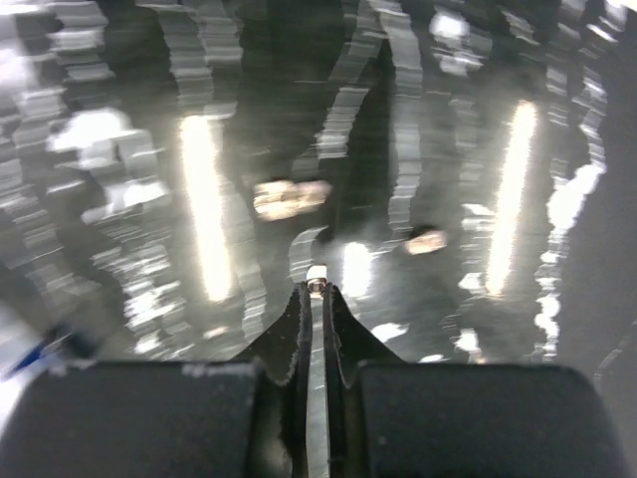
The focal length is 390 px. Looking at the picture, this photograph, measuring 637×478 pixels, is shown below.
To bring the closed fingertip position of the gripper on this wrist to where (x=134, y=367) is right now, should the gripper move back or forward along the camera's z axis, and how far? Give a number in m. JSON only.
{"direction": "back", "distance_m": 0.116}

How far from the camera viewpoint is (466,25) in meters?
0.134

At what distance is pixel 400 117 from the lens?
147 mm

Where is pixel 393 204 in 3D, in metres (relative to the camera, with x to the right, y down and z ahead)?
(0.030, -0.016, 0.162)

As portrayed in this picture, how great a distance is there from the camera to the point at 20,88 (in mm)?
145

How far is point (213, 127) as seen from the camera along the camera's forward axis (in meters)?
0.150

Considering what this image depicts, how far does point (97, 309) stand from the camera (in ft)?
0.619

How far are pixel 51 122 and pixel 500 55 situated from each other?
0.171 meters

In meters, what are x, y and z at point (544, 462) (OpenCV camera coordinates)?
(0.016, 0.016, 0.028)

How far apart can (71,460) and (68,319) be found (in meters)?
0.196

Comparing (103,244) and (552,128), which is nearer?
(552,128)

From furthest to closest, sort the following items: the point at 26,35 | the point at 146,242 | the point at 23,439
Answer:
the point at 146,242 > the point at 26,35 > the point at 23,439

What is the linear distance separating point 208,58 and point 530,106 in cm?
12.0

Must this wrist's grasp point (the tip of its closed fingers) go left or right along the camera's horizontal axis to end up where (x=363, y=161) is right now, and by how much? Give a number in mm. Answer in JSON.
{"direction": "right", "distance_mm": 18}

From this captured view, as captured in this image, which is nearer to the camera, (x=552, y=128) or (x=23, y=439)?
(x=23, y=439)

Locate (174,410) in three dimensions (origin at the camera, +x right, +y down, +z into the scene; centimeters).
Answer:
(-1.2, 1.3, 3.1)

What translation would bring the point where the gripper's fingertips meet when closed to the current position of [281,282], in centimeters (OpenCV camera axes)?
(-1.7, -0.1, 3.1)

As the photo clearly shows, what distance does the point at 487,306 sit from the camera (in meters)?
0.184

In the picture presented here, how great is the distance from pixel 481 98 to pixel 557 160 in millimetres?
42

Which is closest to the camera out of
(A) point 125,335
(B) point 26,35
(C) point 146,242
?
(B) point 26,35

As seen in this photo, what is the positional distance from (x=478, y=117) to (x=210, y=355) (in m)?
0.166

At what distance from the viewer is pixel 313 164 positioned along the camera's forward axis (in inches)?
6.13

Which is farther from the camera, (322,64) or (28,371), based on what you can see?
(28,371)

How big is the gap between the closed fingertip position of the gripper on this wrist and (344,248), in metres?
0.031

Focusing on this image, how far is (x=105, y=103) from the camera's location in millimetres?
147

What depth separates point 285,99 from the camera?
0.477 feet

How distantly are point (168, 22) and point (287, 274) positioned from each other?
0.354ft
